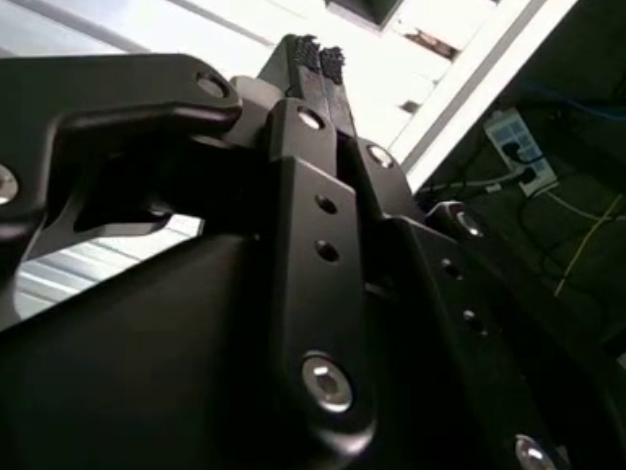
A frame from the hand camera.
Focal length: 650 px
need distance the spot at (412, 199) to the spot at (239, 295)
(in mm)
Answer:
roughly 58 mm
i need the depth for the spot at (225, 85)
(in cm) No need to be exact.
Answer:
roughly 12 cm
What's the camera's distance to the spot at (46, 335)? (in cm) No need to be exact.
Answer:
roughly 7 cm
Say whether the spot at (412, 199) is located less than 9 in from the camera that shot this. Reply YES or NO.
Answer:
YES
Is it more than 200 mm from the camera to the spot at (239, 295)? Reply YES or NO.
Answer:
NO
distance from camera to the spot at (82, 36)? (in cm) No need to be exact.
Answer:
roughly 35 cm
